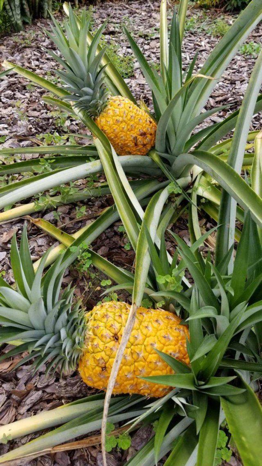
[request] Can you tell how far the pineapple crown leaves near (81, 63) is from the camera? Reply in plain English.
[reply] The depth of the pineapple crown leaves near (81, 63) is 78.8 centimetres.
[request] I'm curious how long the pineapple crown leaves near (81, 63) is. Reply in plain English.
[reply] In the real world, the longest dimension of the pineapple crown leaves near (81, 63) is about 23.0 centimetres.
